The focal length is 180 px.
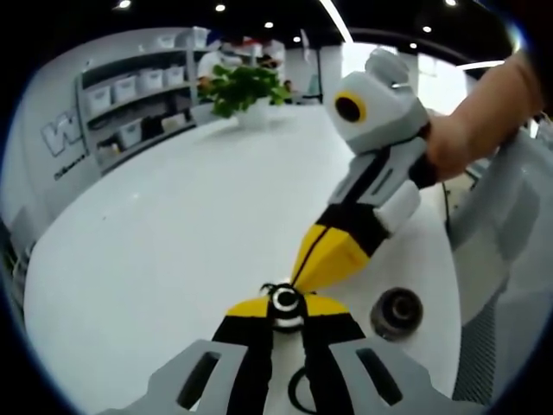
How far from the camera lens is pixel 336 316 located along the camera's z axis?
7.8cm

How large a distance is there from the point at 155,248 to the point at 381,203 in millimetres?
251

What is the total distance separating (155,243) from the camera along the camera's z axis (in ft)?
0.672

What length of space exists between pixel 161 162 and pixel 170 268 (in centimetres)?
51.1

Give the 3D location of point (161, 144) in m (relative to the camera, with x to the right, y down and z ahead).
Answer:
(-0.678, -0.379, 0.811)

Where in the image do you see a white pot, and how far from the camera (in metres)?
(252, 117), 0.660 metres

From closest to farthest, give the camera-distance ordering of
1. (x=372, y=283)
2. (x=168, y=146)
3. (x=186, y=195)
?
(x=372, y=283), (x=186, y=195), (x=168, y=146)

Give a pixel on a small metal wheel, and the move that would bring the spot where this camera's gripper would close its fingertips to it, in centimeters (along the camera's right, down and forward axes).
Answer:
(285, 299), offset (-0.1, 0.4, 0.7)

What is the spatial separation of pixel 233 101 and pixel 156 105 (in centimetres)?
208.2

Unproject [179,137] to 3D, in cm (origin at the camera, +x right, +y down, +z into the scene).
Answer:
(-60.4, -44.3, 88.6)

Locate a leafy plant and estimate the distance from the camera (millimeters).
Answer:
(243, 86), 559 millimeters

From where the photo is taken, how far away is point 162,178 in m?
0.387

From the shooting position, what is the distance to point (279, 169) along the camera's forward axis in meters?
0.341

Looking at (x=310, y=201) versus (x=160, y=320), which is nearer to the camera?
(x=160, y=320)

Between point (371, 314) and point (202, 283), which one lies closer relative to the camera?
point (371, 314)

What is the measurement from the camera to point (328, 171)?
1.052 feet

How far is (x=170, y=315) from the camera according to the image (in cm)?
12.7

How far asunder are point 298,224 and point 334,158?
223 millimetres

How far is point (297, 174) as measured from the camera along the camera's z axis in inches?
12.66

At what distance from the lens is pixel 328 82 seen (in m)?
3.718
